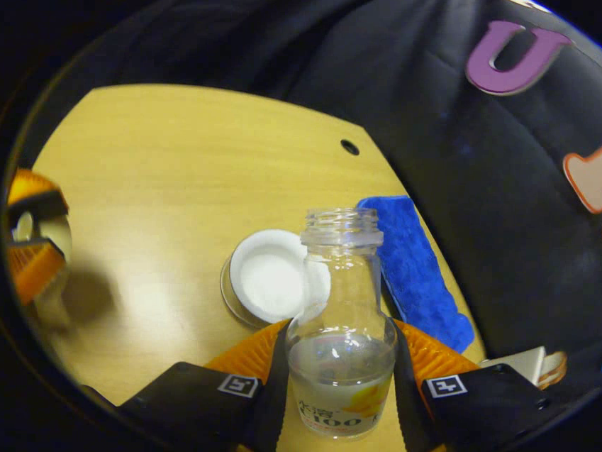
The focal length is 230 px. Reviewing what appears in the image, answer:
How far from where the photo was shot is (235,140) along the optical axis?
14.66 inches

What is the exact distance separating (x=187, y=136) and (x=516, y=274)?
67.4 cm

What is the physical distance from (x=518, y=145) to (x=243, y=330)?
544 millimetres

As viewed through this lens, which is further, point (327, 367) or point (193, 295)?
point (193, 295)

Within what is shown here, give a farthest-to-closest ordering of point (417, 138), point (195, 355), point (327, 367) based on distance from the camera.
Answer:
point (417, 138) > point (195, 355) > point (327, 367)

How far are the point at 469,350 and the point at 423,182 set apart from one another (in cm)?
46.0

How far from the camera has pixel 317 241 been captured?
10.3 cm

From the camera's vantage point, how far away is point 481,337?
13.80 inches

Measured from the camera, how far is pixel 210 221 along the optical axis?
261mm

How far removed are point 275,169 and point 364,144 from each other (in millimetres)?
354

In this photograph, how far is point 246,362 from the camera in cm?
9.0

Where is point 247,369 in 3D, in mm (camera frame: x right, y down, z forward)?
(-29, 74, 84)

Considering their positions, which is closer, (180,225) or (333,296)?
(333,296)

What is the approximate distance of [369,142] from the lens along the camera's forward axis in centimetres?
61.1

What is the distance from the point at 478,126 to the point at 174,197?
1.786 feet

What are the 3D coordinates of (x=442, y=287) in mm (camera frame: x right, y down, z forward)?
(237, 122, 323)

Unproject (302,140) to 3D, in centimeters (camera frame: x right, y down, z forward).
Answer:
(-0.3, -21.0, 46.3)

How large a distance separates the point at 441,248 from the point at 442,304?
0.20m

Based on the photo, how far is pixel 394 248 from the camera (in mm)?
322

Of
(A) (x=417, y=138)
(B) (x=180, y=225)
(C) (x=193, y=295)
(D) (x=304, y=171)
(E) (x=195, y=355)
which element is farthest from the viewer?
(A) (x=417, y=138)

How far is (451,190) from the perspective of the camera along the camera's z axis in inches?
16.21

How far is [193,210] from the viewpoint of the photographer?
26.1 cm

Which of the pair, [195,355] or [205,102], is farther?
[205,102]
